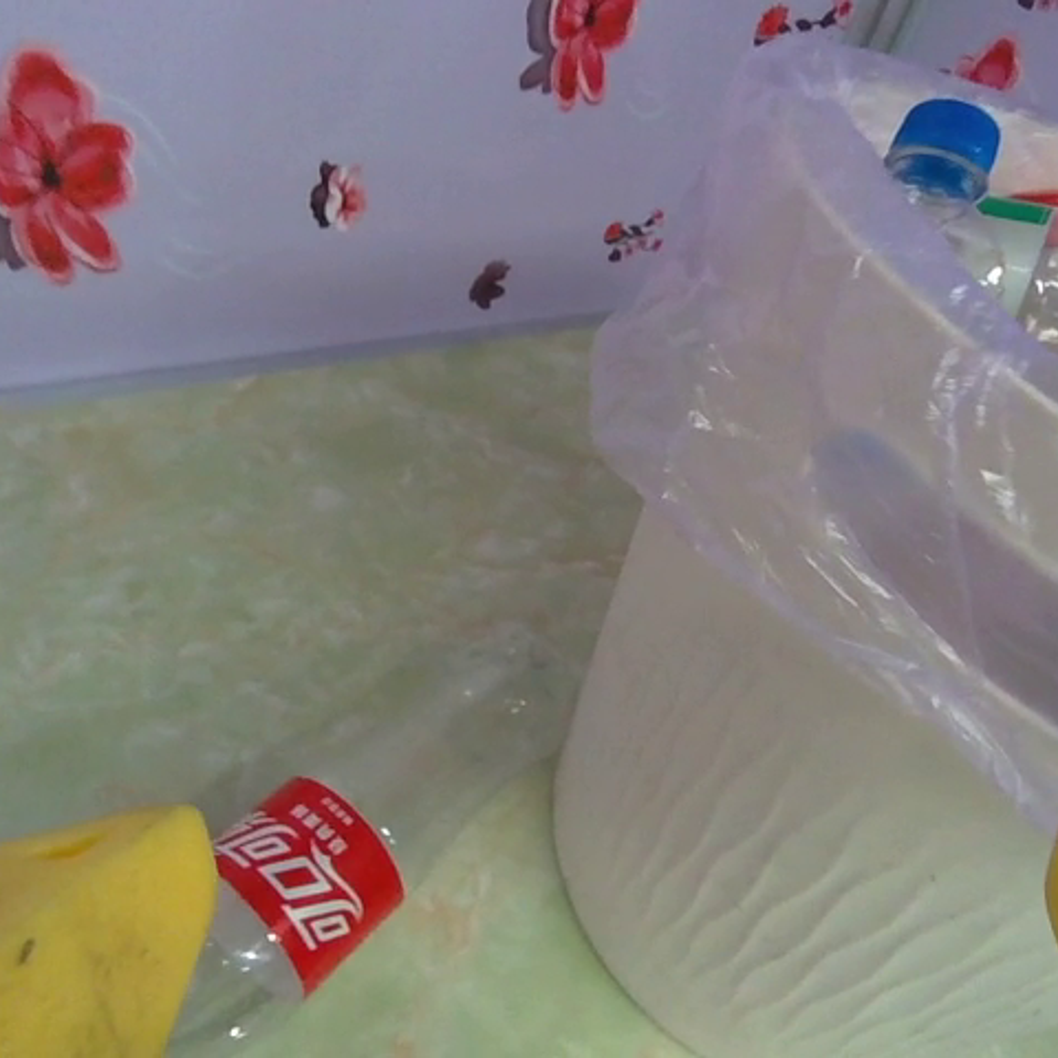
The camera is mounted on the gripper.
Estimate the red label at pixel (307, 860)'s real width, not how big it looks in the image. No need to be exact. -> Probably around 4 cm.
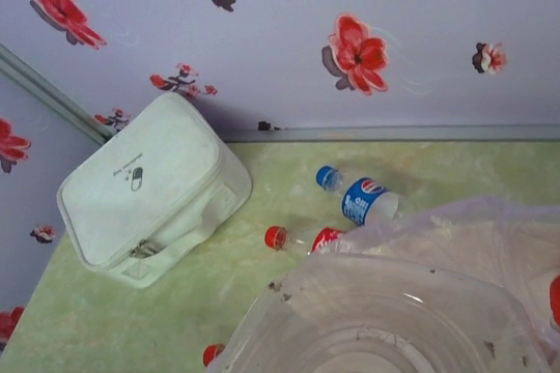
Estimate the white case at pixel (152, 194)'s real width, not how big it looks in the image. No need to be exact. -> Probably around 25 cm.
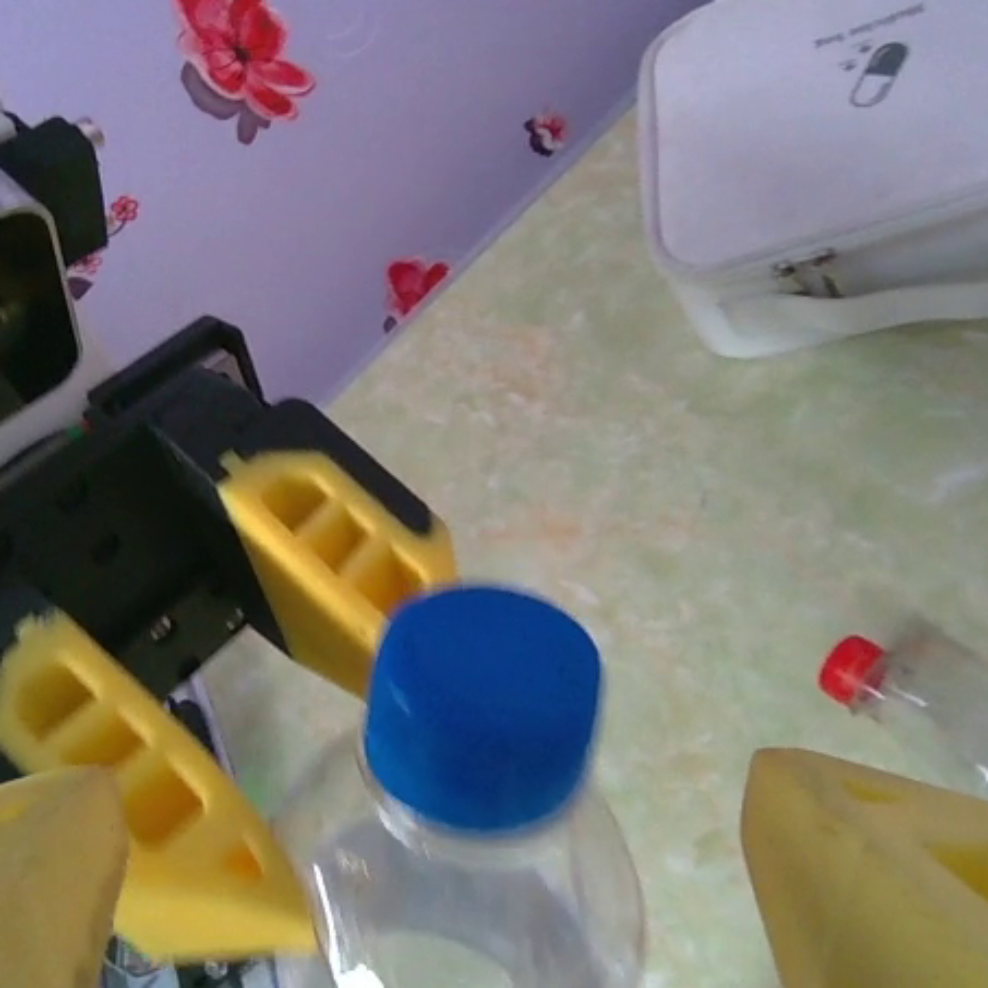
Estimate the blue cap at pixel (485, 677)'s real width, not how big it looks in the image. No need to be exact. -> Probably around 3 cm.
